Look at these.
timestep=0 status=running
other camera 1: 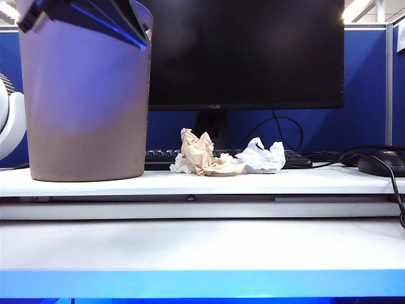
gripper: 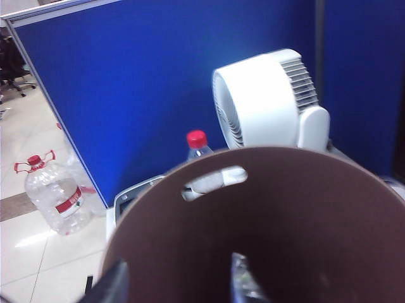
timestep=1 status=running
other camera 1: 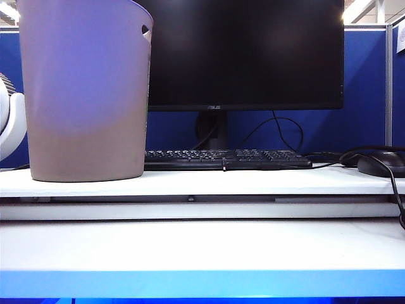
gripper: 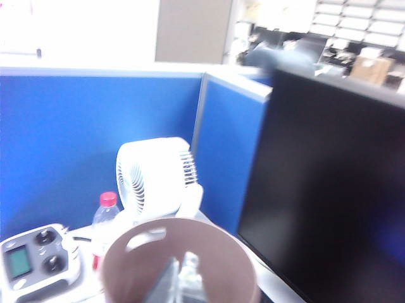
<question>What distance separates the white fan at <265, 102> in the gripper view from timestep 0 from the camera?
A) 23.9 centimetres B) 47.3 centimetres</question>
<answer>B</answer>
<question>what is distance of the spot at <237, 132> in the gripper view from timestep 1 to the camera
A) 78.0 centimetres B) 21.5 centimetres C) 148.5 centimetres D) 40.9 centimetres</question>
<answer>A</answer>
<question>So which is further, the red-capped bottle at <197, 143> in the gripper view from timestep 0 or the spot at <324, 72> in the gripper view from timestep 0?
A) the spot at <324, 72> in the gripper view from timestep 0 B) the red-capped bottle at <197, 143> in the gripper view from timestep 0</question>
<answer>A</answer>
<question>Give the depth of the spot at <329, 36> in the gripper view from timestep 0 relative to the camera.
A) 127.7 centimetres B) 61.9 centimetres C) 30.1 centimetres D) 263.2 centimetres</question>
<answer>B</answer>
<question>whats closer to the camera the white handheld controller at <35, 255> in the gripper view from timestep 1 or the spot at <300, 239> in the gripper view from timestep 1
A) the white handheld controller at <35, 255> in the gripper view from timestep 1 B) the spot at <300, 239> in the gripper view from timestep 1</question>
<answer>B</answer>
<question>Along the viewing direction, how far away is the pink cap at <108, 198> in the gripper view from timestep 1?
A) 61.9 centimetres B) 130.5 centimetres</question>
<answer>A</answer>
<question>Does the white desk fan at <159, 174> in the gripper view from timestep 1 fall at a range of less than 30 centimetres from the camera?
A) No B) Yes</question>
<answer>A</answer>
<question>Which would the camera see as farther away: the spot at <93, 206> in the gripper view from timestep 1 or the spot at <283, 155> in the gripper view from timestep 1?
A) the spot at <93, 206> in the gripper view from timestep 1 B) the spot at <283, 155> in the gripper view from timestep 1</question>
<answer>A</answer>
